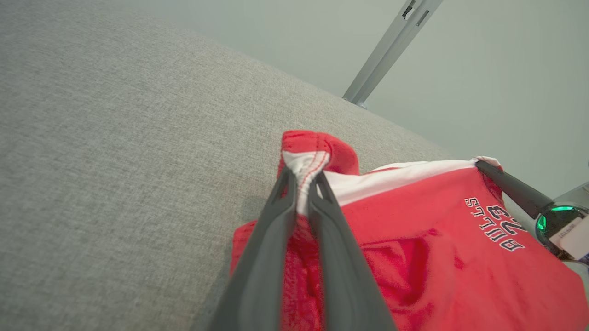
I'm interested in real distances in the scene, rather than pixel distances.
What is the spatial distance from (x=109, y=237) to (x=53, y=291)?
0.91 inches

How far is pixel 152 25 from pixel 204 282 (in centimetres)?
23.5

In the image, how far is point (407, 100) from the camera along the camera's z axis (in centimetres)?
60.3

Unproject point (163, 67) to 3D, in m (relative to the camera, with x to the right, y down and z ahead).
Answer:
(-0.104, -0.073, 0.172)

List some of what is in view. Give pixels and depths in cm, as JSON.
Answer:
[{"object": "table", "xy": [115, 161], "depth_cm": 10.8}, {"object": "metal bar", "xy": [391, 51], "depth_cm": 51.8}]

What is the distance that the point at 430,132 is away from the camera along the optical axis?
2.189 ft

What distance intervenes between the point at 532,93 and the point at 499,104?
3.27 inches

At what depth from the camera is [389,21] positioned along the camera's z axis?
47.4 cm

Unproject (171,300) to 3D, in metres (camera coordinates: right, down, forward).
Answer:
(-0.048, 0.054, 0.084)

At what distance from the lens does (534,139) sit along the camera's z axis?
2.187 feet

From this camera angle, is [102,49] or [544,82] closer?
[102,49]

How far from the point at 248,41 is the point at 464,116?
613mm

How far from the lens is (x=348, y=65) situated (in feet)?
1.77

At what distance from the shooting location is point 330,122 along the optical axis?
0.743ft

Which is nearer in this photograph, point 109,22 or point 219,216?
point 219,216

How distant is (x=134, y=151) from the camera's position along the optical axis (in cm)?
11.6

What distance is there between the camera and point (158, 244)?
94mm

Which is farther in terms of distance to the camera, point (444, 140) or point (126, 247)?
point (444, 140)
